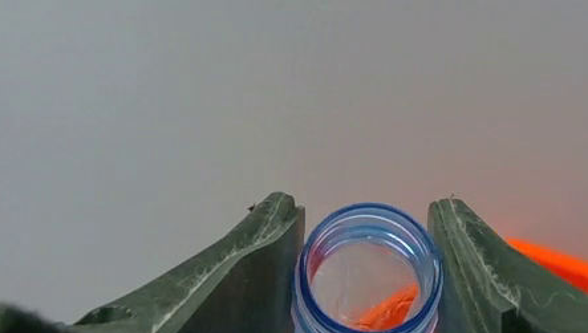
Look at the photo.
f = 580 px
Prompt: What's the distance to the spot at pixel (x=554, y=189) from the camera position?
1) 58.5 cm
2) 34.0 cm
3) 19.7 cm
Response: 1

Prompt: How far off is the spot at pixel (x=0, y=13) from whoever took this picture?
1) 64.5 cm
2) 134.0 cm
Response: 1

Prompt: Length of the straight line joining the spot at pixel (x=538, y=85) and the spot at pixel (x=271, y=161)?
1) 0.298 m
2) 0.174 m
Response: 1

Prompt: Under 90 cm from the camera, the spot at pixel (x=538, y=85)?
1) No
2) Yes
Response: 2

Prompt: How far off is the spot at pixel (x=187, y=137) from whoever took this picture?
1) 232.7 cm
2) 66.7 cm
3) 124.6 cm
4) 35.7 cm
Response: 2

